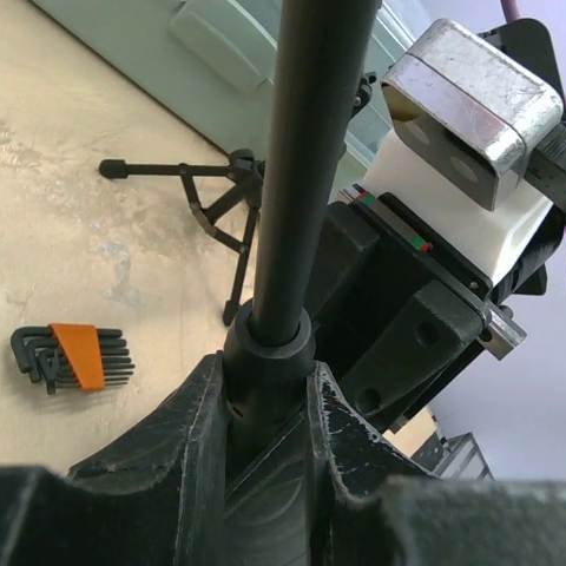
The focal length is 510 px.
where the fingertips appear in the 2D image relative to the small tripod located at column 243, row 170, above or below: below
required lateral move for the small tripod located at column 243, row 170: left
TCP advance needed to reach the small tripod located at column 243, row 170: 261 mm
